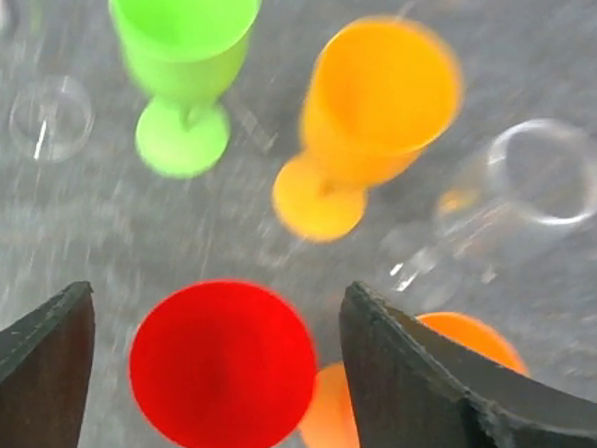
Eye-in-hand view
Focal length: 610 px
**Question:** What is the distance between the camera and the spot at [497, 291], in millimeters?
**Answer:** 495 millimeters

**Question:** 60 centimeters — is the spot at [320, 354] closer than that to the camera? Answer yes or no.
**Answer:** yes

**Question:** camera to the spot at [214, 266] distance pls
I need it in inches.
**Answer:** 18.0 inches

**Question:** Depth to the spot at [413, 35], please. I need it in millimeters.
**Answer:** 356 millimeters

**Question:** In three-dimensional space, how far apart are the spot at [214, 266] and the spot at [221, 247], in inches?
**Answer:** 0.7 inches

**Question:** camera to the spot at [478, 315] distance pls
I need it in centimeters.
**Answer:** 48.5 centimeters

